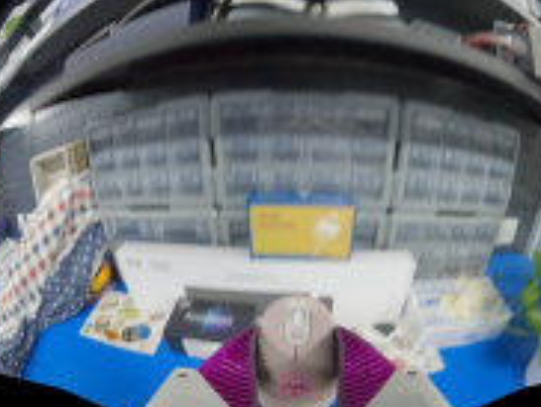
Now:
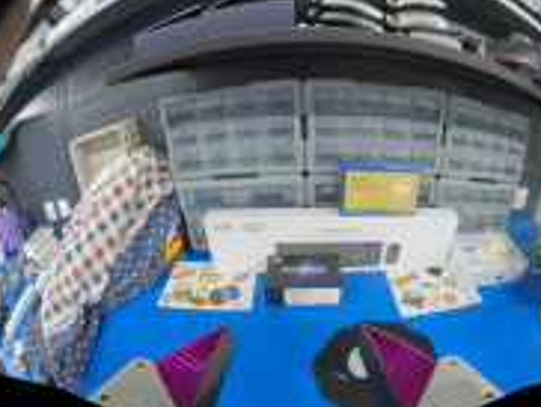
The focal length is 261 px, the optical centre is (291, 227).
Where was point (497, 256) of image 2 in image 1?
[468, 312]
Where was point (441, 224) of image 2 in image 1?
[390, 271]
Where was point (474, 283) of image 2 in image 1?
[434, 345]
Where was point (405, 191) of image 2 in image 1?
[333, 231]
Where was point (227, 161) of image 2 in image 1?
[141, 191]
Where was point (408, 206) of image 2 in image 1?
[340, 249]
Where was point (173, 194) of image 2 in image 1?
[99, 222]
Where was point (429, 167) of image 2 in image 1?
[376, 198]
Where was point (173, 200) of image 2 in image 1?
[99, 228]
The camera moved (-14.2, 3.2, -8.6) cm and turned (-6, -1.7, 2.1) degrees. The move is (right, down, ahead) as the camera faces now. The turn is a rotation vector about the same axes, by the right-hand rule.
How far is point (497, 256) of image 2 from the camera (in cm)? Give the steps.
Match in image 1: (468, 312)
Lens distortion: too large to triangulate
Estimated depth ≈ 44.6 cm
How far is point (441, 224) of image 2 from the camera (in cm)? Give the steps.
Match in image 1: (390, 271)
Lens distortion: too large to triangulate
Estimated depth ≈ 48.1 cm
